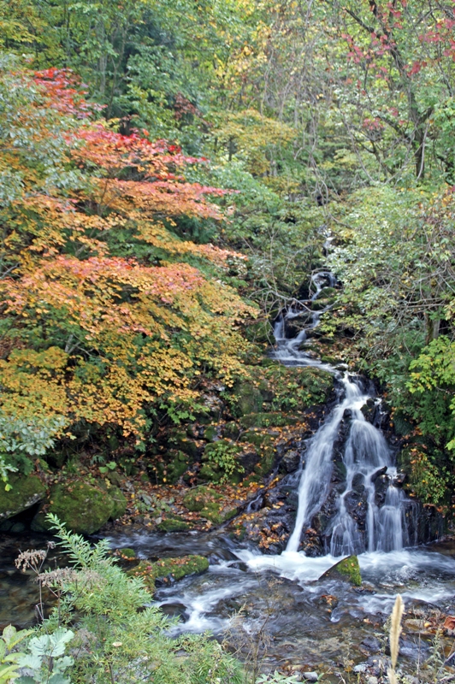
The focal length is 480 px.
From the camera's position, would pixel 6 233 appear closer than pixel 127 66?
Yes

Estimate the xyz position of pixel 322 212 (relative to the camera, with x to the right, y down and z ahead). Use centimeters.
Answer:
(254, -345, 1276)

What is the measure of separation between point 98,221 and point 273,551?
6055 mm

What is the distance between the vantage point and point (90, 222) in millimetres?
6859

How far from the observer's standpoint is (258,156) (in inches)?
545

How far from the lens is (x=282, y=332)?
1455 cm

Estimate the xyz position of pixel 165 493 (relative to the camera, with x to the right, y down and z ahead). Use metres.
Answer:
(-1.25, 3.07, 9.70)

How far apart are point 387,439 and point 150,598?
26.0 ft

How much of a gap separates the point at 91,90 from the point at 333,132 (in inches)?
463

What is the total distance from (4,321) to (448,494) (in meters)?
8.51

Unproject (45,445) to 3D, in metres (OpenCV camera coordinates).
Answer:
(-2.37, 1.34, 6.25)

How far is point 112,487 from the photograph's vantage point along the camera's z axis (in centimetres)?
894

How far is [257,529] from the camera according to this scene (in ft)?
27.8

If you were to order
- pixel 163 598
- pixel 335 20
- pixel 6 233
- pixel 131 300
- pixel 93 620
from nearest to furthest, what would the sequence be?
pixel 93 620, pixel 163 598, pixel 6 233, pixel 131 300, pixel 335 20

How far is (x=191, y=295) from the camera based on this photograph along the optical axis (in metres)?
8.19

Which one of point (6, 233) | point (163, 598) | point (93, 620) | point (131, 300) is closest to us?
point (93, 620)

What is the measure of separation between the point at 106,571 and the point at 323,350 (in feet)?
35.3

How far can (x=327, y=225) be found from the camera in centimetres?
1340

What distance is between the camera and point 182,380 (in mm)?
8867

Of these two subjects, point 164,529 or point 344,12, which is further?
point 344,12

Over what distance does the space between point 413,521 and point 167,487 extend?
4.76m

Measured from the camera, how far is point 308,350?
13.5 meters

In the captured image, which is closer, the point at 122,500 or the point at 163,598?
the point at 163,598
